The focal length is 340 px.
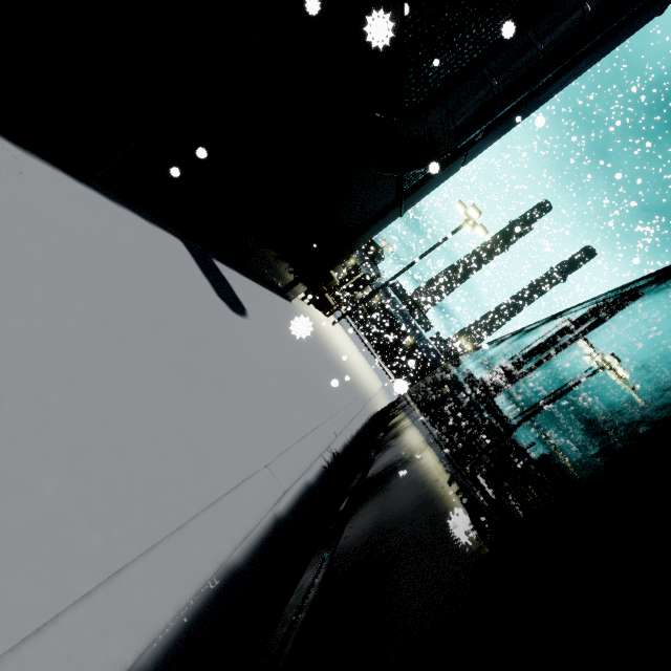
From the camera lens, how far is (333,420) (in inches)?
268

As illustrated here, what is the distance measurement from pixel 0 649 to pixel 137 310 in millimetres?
2681

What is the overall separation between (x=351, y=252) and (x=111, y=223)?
8342 mm

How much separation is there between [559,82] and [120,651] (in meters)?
14.9

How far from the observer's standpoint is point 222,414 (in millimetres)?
3496

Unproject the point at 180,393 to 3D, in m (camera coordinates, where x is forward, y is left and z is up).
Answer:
(3.11, 1.43, -0.54)

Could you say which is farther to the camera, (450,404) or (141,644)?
(450,404)

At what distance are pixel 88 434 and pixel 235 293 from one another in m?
4.99

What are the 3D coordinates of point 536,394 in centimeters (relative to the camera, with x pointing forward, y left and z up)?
(171, -102, -30)

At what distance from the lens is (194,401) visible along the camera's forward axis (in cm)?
322

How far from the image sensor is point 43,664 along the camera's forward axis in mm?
1272

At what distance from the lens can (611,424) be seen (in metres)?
0.97

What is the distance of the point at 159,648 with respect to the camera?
6.06 feet

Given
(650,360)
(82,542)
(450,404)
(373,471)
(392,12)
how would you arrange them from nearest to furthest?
(650,360), (82,542), (373,471), (450,404), (392,12)

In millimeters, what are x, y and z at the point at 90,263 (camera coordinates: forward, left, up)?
(3256, 2376, 697)

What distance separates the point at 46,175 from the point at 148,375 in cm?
262

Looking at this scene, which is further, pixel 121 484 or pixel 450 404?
pixel 450 404

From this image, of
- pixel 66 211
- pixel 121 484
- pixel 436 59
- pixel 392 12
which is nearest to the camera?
pixel 121 484

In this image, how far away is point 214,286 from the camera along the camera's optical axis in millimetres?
5914

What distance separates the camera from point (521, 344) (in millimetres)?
3824

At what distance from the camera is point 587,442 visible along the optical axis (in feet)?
3.16

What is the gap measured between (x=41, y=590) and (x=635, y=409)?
2336 mm

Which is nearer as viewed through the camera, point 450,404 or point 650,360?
point 650,360
